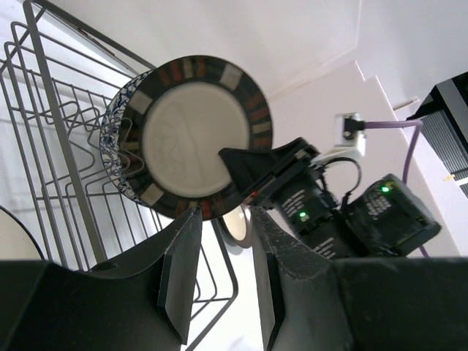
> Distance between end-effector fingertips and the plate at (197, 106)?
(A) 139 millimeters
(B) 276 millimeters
B
